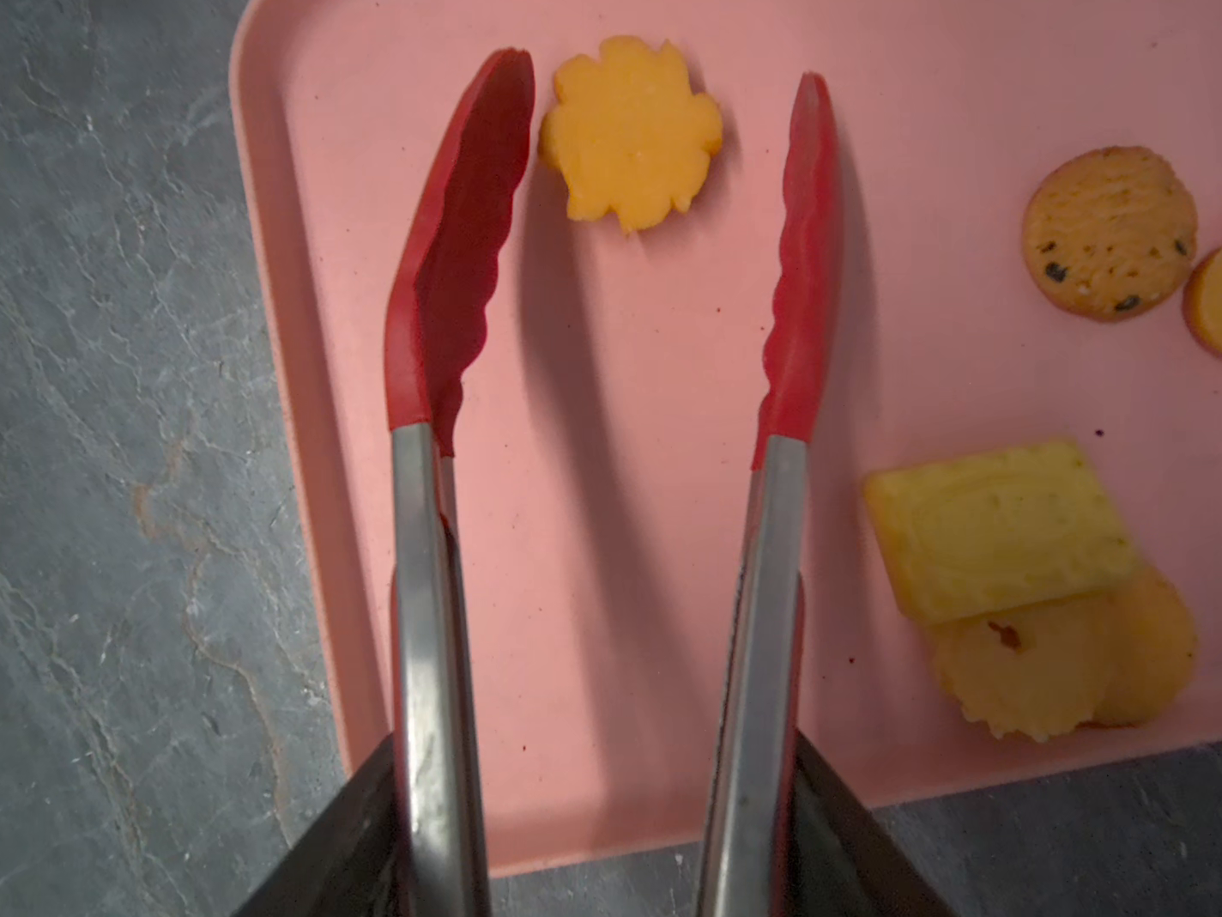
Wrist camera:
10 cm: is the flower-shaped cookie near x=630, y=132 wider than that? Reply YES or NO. NO
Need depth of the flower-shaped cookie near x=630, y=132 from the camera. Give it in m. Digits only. 0.141
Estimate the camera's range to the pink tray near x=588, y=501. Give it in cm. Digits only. 15.4
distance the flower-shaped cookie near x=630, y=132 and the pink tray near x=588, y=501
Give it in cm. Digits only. 8.7
